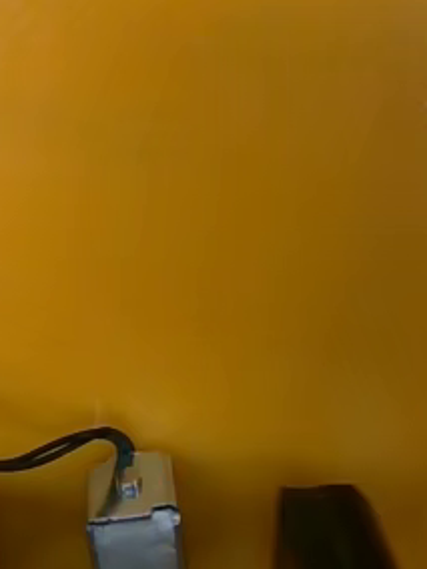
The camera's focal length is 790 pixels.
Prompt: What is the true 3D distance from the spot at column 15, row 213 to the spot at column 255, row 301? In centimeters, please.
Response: 3.1 cm

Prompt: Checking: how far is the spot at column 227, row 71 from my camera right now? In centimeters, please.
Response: 8.7 cm

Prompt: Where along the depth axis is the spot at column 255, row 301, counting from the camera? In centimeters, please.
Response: 10.0 cm

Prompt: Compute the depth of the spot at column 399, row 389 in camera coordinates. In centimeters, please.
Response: 10.9 cm

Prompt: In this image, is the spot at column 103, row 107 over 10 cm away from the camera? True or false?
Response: False

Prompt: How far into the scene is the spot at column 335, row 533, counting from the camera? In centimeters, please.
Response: 9.7 cm

